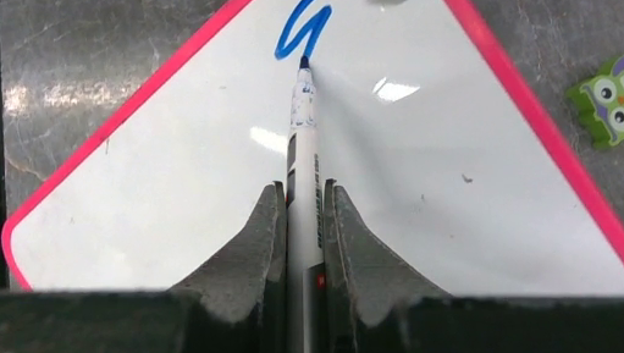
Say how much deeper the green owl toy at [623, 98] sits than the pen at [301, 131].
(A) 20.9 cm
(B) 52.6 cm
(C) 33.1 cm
A
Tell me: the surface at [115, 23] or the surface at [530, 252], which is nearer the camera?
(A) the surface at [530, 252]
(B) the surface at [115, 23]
A
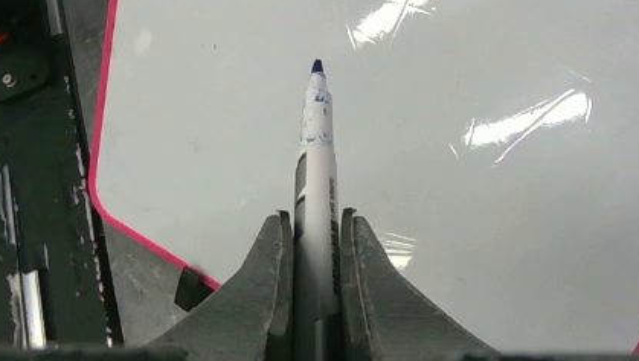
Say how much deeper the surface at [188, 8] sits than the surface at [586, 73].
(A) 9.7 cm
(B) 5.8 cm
A
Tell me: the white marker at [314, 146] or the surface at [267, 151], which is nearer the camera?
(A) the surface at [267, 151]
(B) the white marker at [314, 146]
B
